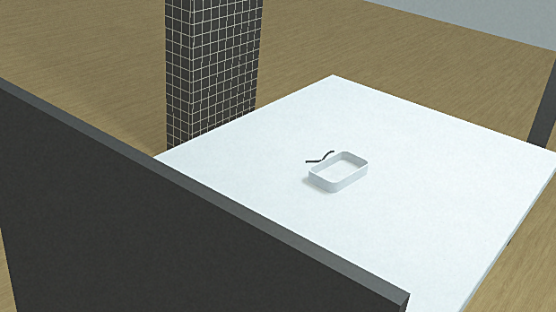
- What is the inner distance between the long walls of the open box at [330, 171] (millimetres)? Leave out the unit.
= 67
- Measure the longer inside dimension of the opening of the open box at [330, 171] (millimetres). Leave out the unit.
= 128
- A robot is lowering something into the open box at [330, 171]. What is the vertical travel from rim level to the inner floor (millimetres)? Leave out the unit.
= 22
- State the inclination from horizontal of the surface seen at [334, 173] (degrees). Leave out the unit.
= 0
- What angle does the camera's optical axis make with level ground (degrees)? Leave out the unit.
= 30
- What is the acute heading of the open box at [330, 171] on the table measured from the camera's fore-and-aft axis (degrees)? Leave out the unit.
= 39
